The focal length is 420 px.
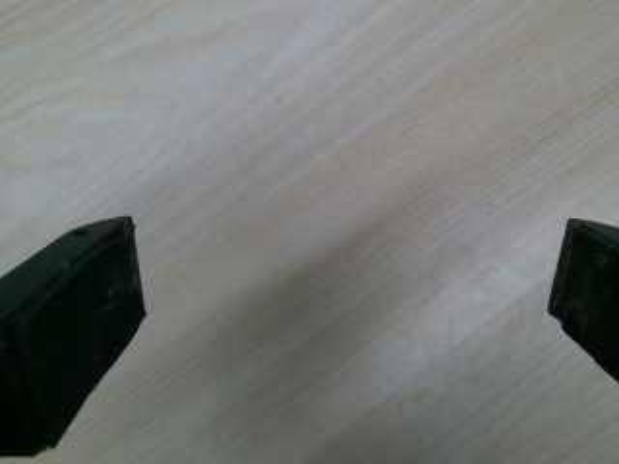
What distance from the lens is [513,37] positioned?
6.36 inches

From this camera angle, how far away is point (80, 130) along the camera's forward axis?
0.151m

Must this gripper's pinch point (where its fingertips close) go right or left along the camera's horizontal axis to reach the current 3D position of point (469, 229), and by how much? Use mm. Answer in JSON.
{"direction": "right", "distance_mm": 47}

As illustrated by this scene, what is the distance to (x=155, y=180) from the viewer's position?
0.493 ft

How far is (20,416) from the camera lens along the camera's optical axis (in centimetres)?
6.1

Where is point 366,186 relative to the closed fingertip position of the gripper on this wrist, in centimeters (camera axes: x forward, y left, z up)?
(4.3, -0.9, 1.9)

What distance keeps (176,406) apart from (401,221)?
0.102 m

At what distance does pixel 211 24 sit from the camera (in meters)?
0.156

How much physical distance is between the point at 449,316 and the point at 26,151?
0.532 ft

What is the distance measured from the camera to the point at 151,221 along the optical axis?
14.9 cm

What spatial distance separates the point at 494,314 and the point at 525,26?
113 millimetres

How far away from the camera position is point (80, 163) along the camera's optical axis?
150 mm

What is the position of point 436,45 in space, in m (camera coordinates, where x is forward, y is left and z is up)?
(0.160, -0.049, 0.072)

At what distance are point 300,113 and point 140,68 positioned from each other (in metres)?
0.061

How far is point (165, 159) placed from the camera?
0.496ft

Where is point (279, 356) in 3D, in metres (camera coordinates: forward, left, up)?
(0.147, 0.010, -0.044)

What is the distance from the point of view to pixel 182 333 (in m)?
0.146

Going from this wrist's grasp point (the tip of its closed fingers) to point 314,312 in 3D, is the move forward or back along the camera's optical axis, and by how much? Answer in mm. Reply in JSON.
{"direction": "forward", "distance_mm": 38}

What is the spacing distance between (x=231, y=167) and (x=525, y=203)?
110 mm

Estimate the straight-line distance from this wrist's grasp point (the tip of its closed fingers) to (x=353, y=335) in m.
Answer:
0.051

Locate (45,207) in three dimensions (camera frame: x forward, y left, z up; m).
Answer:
(0.148, 0.092, 0.008)

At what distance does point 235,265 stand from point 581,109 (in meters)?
0.146
